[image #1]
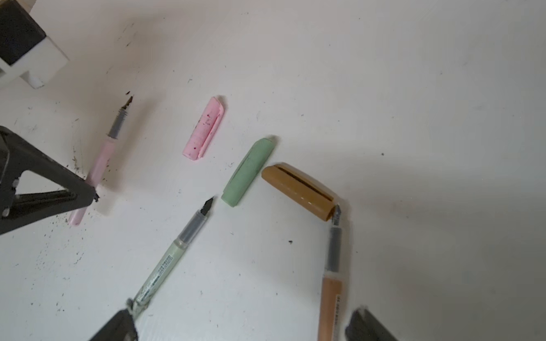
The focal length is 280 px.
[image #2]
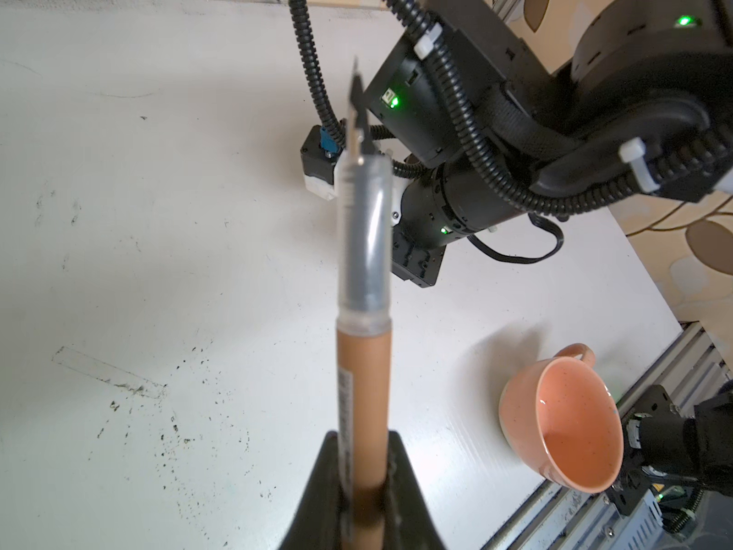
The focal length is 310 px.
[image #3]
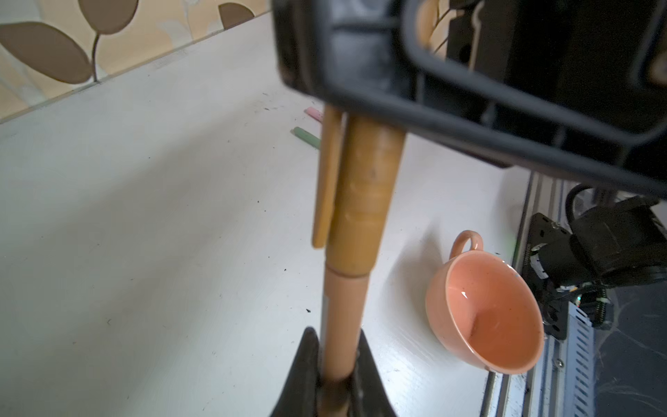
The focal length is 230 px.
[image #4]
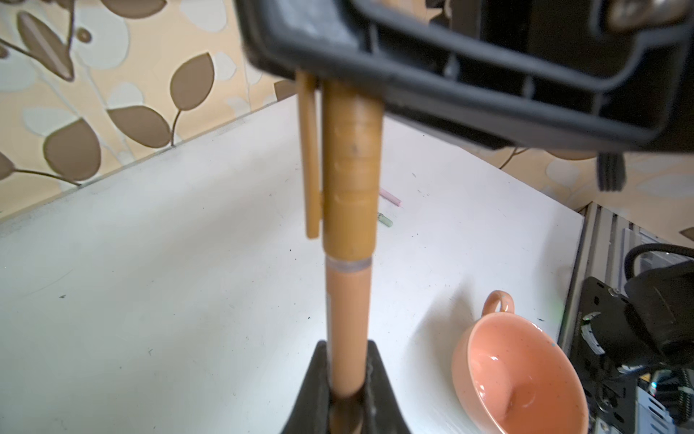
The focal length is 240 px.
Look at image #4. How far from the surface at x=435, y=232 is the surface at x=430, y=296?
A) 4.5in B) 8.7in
A
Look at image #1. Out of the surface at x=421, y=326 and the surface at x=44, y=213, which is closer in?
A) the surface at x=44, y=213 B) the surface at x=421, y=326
B
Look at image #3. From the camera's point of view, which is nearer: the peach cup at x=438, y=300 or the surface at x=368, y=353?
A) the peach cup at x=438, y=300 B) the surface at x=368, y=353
B
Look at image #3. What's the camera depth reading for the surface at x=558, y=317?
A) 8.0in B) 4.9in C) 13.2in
C
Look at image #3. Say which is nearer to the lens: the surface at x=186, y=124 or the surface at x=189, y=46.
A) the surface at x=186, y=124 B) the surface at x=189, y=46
A
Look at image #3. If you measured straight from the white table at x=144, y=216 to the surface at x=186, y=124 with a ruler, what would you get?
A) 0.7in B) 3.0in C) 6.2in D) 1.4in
C
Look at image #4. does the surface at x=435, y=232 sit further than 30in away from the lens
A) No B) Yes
A
